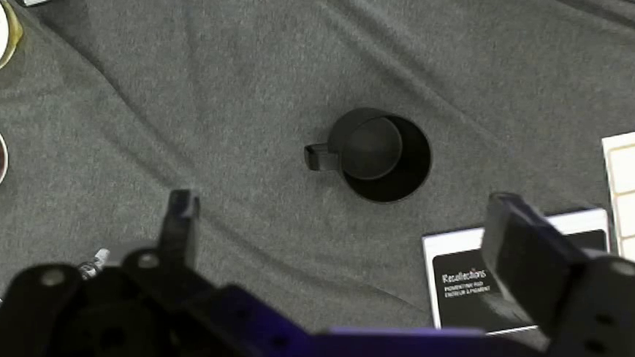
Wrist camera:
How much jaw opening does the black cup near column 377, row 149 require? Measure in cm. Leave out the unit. 10.7
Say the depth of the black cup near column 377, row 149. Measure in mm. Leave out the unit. 567
